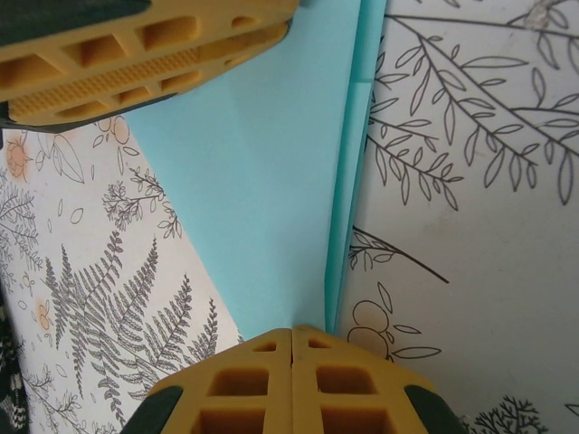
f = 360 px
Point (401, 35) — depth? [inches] 2.8
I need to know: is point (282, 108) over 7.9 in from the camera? no
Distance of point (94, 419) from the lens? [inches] 6.8
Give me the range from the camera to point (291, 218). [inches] 3.4
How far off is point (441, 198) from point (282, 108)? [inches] 1.6
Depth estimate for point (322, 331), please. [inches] 3.5
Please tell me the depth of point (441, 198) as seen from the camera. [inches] 2.8
